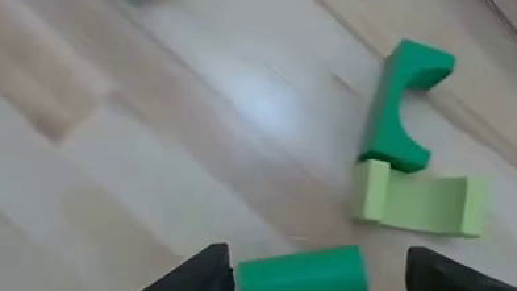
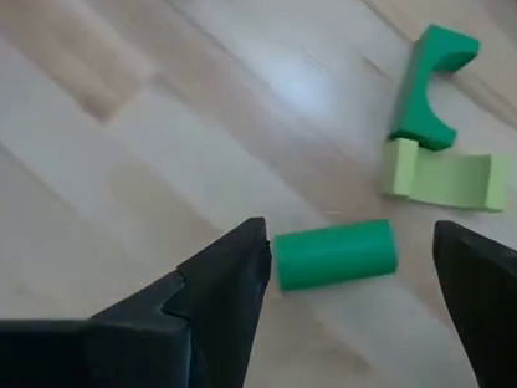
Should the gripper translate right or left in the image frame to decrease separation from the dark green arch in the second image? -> right
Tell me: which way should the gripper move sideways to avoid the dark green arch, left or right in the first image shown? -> left
